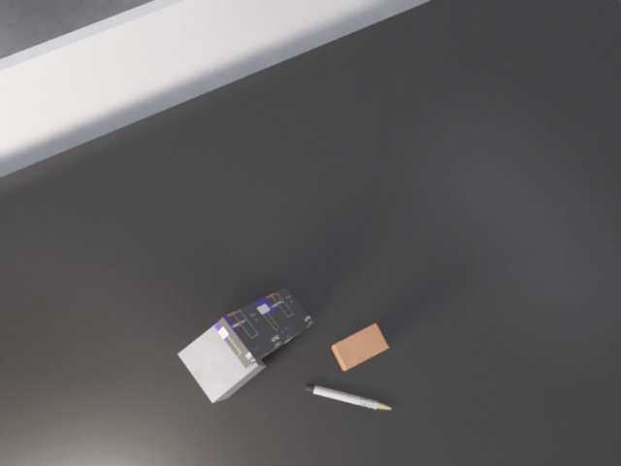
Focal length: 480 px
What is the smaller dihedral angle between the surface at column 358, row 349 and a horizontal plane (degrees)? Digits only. 0
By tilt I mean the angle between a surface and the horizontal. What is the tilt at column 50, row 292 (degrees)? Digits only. 0
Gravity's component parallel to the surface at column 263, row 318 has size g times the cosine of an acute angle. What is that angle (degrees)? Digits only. 37
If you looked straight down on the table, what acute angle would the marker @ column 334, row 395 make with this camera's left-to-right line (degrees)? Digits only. 14
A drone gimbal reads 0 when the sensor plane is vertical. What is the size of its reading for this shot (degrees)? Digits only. 74
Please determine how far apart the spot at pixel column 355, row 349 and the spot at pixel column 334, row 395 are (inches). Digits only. 4.0
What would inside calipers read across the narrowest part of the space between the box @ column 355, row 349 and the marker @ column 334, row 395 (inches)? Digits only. 1.2
